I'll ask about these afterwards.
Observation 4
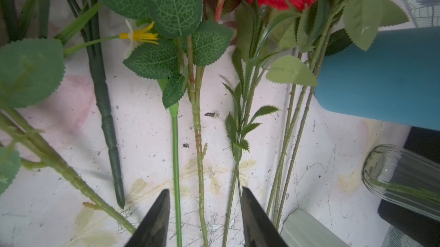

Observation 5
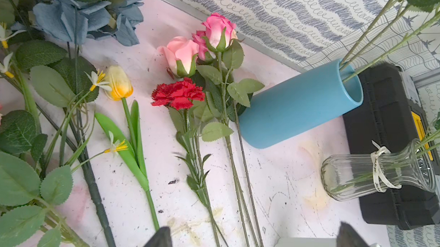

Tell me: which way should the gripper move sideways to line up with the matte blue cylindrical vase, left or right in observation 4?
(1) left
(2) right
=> (2)
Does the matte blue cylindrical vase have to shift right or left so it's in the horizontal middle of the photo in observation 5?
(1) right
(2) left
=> (2)
